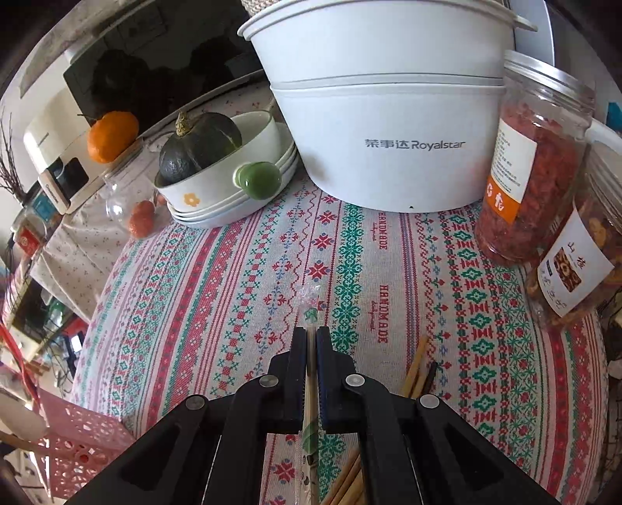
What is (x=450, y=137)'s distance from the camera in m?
0.11

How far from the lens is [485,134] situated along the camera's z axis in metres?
0.10

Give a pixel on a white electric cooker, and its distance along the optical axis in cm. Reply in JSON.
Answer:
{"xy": [389, 128], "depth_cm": 11.7}

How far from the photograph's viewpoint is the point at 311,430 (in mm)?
93

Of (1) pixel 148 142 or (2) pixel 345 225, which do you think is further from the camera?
(1) pixel 148 142

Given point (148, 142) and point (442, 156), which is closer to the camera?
point (442, 156)

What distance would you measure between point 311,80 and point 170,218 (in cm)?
27.2

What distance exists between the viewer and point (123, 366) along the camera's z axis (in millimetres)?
171

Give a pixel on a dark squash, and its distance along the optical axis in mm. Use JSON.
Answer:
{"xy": [202, 143], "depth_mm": 190}

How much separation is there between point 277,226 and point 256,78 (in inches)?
13.08

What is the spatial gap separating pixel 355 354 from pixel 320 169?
0.14 m

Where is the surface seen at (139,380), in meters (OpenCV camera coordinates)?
(-0.157, 0.097, 0.159)

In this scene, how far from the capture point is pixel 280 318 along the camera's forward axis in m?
0.16

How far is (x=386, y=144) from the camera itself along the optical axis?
0.13 m

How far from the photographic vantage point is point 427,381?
4.44 inches

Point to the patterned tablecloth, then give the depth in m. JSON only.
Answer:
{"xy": [217, 272], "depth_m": 0.203}

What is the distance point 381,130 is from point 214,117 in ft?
0.59

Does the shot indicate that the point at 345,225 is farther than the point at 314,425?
Yes

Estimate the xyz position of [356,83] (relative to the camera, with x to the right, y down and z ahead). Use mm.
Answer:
(24, -103, 98)

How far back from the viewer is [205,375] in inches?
5.92
